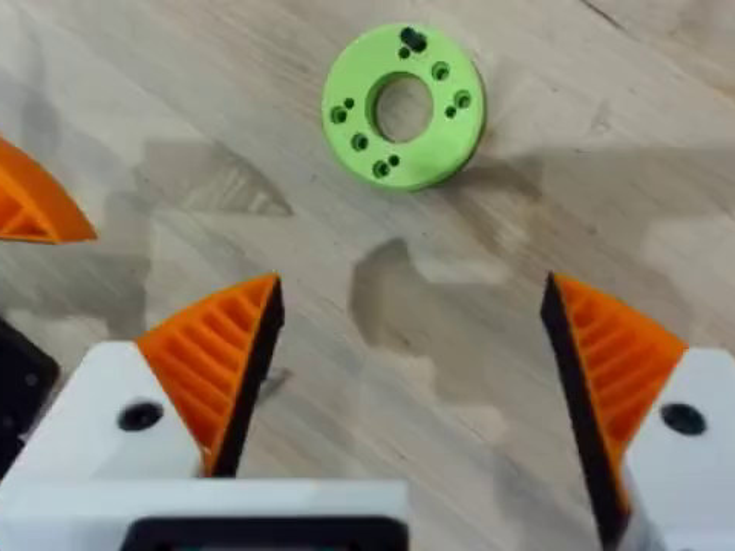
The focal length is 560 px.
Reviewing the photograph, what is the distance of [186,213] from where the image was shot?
1.193 ft

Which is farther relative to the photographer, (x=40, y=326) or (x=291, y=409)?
(x=40, y=326)

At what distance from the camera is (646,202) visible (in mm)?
295

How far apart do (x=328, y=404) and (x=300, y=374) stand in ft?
0.09

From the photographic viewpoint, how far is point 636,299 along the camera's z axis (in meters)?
0.30

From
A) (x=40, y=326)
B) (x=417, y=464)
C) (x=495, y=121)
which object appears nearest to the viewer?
(x=495, y=121)

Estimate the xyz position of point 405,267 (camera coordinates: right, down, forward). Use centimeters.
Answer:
(2.3, -0.5, 33.3)

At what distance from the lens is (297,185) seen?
34.3 cm

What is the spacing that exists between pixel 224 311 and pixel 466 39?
0.726 feet

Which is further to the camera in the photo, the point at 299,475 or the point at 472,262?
the point at 299,475

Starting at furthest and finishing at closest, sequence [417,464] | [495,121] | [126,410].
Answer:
1. [417,464]
2. [495,121]
3. [126,410]

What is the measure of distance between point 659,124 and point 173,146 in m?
0.28

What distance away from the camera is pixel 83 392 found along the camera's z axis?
12.7 centimetres

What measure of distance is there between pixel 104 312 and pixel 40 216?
22.0cm

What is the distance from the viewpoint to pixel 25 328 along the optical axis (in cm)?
40.7

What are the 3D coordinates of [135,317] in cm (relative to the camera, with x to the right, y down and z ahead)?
(-15.4, 2.8, 38.4)

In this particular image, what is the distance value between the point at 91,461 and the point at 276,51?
280 mm

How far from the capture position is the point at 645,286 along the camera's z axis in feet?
0.99

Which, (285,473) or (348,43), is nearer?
(348,43)

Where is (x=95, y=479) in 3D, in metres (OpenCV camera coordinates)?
(-0.049, 0.037, 0.105)

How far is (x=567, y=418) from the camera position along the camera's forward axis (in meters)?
0.32

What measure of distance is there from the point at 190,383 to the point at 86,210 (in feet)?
0.96

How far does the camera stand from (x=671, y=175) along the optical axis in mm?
290
